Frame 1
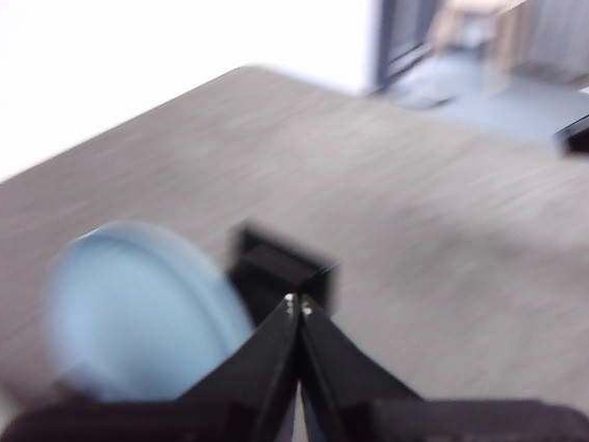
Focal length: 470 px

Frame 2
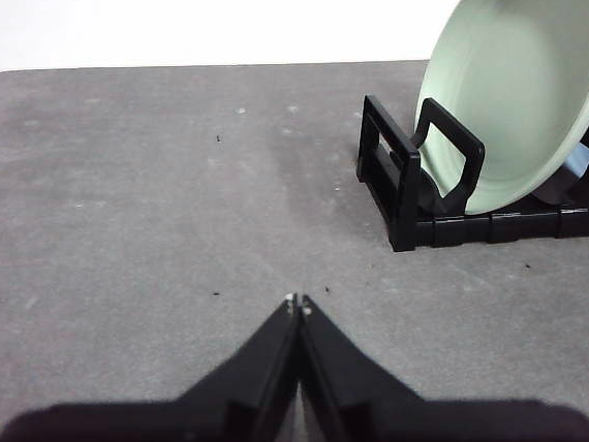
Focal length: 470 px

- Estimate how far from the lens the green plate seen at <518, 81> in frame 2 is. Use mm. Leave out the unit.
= 354
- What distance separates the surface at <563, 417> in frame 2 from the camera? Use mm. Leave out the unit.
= 54
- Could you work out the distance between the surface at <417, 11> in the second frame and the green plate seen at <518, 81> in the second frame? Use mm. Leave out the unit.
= 459
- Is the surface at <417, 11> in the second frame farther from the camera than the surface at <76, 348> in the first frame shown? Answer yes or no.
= yes
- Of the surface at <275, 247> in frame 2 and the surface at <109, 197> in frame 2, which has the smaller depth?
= surface at <275, 247> in frame 2
